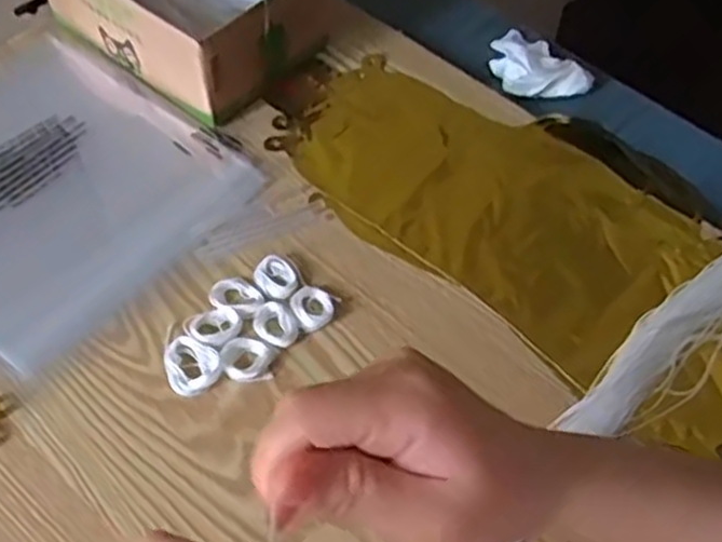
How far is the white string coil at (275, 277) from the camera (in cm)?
47.4
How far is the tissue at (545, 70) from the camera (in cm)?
58.9
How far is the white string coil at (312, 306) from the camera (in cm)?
46.3
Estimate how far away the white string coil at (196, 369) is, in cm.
44.3
